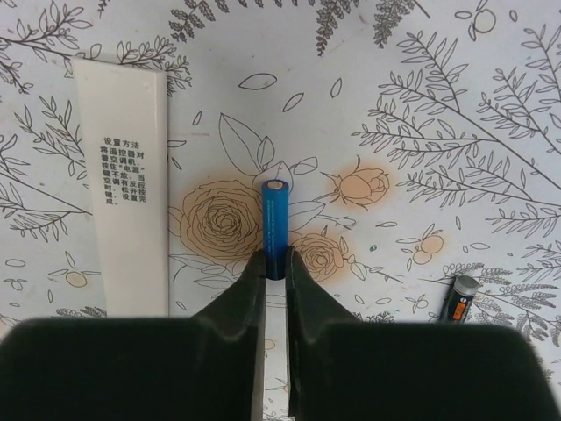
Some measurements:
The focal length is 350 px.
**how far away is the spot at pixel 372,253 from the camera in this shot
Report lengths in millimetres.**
The spot at pixel 372,253 sits about 152 millimetres away.

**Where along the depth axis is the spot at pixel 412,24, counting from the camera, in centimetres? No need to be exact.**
I'd estimate 11 centimetres.

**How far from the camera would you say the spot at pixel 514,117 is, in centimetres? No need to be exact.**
Its depth is about 12 centimetres.

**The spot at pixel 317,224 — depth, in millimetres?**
That's 143 millimetres.

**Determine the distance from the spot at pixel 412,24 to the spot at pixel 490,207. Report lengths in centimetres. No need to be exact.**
About 8 centimetres, straight-line.

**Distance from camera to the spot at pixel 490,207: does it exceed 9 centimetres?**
yes

